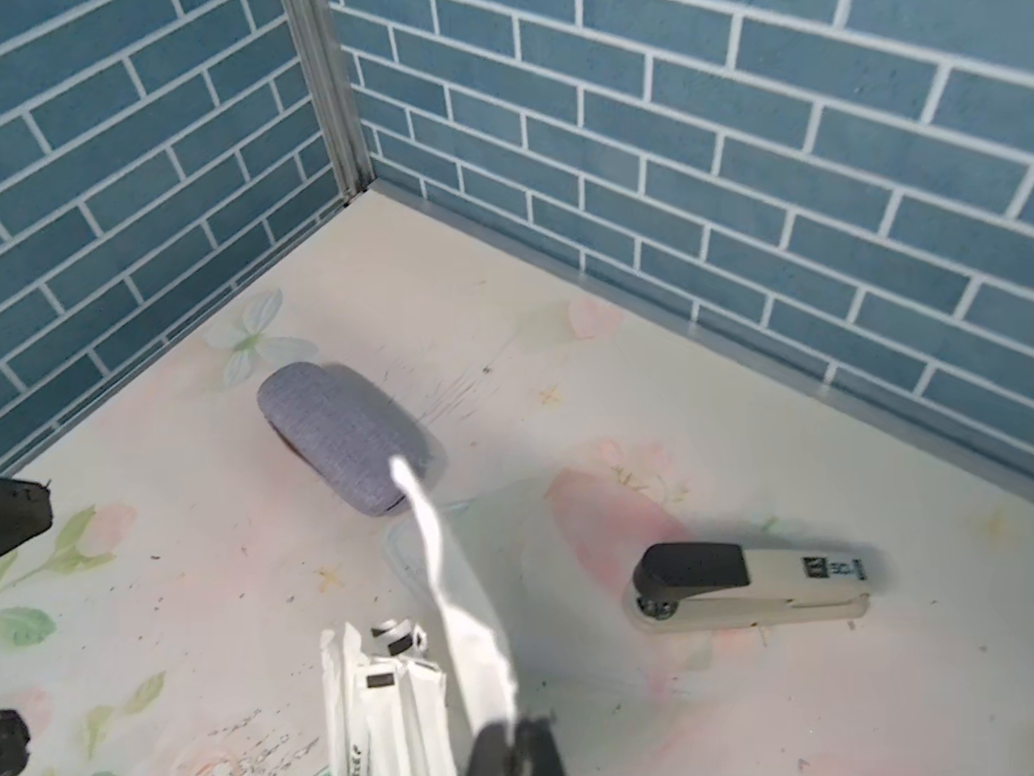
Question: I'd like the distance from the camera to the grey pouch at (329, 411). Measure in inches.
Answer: Approximately 22.0 in.

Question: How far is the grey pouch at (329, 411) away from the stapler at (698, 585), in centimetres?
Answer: About 29.8 cm, straight-line.

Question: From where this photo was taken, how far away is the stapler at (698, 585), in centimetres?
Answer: Its depth is about 43.1 cm.

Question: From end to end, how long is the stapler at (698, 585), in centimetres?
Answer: It measures roughly 15.1 cm.

